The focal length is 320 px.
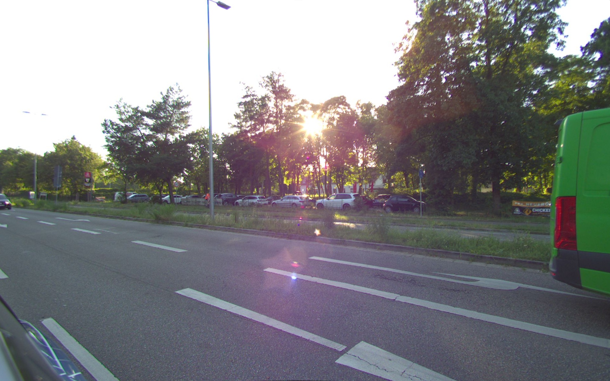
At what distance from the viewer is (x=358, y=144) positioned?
168ft

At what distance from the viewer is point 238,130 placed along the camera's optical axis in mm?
57515

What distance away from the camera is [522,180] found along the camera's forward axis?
20800 mm

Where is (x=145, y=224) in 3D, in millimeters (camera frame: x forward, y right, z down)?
(15743, -7712, 1681)

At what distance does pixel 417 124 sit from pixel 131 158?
3234 cm

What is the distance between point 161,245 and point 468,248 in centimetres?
799

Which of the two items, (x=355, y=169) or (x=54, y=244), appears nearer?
(x=54, y=244)

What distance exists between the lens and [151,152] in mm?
39103

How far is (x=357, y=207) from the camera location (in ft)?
92.1

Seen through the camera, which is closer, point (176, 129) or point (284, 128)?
point (176, 129)

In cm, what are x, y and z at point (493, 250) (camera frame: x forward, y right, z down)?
(675, 412, 126)

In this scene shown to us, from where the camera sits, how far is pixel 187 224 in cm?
1388

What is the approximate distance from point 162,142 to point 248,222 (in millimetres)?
29683

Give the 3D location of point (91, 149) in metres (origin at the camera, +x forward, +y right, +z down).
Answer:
(74.22, -48.98, -9.01)

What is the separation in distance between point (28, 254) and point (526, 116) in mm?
23530

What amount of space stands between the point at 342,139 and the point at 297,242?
119 feet

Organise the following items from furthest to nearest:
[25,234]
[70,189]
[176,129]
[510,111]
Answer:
[70,189] → [176,129] → [510,111] → [25,234]

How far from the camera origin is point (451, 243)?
7431 mm

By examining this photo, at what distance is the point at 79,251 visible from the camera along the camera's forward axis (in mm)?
8234

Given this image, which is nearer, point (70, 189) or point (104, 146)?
point (104, 146)

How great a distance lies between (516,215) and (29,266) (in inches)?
973

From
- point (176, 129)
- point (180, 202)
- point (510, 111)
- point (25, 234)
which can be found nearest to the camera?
point (25, 234)

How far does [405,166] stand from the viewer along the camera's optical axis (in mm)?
24551
